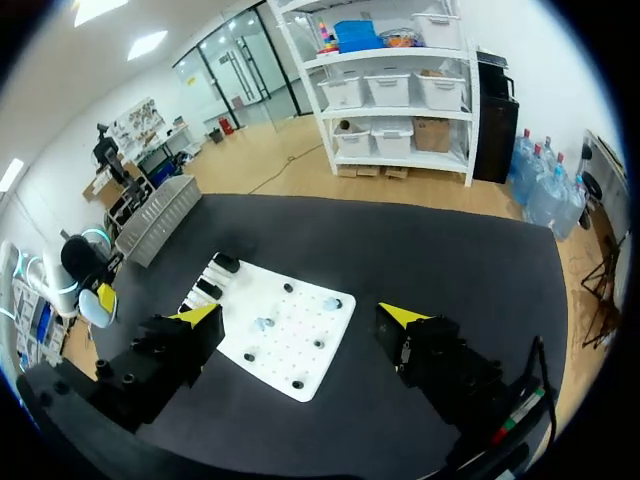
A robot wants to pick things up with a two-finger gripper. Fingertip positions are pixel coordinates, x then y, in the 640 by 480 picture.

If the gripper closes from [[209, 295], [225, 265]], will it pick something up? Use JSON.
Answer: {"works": false, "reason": "blocked"}

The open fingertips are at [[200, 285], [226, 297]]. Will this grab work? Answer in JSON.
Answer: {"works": true}

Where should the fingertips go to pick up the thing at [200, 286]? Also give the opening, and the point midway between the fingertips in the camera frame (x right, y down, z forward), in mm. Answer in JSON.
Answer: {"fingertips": [[206, 300], [218, 282]], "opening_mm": 41, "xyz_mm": [-170, 105, 344]}

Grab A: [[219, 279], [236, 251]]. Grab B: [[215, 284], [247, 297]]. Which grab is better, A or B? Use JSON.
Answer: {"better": "A", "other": "misses"}

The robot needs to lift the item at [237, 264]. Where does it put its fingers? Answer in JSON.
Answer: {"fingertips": [[222, 275], [234, 255]]}

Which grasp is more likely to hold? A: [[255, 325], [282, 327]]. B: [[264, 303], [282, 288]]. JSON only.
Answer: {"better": "A", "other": "misses"}

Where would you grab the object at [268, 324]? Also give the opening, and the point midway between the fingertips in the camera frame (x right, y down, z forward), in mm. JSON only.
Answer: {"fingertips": [[265, 348], [270, 306]], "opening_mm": 64, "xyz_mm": [-54, 130, 270]}

